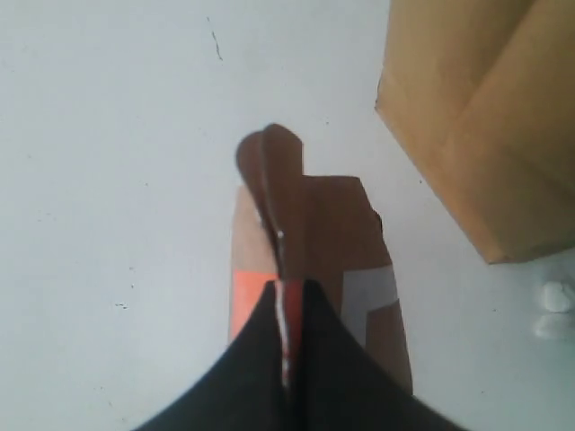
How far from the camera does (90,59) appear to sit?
412 mm

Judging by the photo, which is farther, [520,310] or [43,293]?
[43,293]

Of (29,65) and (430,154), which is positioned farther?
(29,65)

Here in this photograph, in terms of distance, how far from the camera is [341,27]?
38.4cm

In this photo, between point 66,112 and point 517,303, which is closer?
point 517,303

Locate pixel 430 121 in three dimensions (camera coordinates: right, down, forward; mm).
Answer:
(85, -43, 261)

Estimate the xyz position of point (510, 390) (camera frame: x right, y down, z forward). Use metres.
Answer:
(0.149, 0.130, 0.297)

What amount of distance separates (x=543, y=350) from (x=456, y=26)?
0.234 metres

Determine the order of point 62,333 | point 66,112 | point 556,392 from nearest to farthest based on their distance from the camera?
point 556,392 < point 62,333 < point 66,112

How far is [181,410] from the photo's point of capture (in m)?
0.063

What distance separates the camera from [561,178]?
7.22 inches

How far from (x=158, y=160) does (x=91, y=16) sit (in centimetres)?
16.6

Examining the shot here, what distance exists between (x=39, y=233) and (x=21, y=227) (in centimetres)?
1.9

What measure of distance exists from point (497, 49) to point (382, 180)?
7.19 inches

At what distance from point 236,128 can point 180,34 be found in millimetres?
110

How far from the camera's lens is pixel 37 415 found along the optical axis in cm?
33.5

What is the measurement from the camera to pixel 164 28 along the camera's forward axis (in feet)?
1.341

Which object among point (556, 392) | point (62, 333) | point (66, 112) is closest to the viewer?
point (556, 392)

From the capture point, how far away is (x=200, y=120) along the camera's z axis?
0.381 m

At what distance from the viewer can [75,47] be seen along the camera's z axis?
418 millimetres

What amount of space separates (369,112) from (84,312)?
0.278 m

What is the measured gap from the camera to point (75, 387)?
33.7cm

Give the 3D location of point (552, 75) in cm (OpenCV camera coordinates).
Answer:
(9.2, -4.2, 15.5)
